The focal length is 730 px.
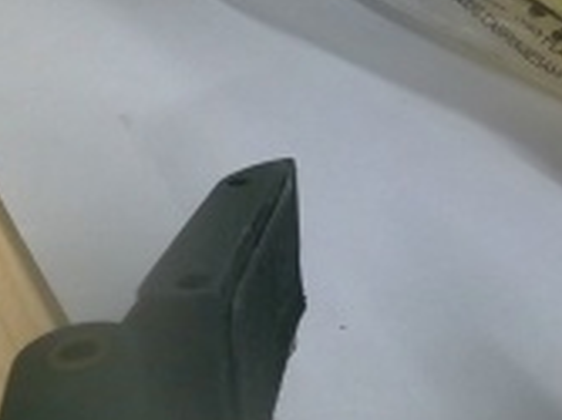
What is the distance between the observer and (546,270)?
15.5 cm

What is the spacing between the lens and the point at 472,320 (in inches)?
6.03

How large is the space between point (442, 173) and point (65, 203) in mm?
98

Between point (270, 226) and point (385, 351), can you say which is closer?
point (270, 226)

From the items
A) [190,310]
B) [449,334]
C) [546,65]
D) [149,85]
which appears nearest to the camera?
[190,310]

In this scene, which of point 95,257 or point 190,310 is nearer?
point 190,310

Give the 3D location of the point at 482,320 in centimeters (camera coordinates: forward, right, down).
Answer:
(15.2, 4.3, 2.4)

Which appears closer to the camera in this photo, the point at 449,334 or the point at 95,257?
the point at 449,334

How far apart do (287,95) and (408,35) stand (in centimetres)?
4.1

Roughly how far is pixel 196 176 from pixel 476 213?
74 mm

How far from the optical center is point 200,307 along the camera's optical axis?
73 millimetres

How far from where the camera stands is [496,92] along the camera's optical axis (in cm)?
19.1

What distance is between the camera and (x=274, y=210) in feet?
0.300

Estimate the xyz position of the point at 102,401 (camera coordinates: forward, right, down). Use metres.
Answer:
(0.065, -0.014, 0.016)

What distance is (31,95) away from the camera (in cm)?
23.5

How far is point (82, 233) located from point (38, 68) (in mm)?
74

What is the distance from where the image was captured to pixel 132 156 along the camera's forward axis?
209 millimetres

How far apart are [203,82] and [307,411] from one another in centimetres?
10.9

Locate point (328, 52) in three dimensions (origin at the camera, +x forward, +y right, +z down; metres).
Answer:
(0.216, 0.014, -0.047)

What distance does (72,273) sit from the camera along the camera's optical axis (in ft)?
0.616

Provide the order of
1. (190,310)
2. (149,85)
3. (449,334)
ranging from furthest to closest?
(149,85)
(449,334)
(190,310)

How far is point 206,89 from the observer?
21.9cm
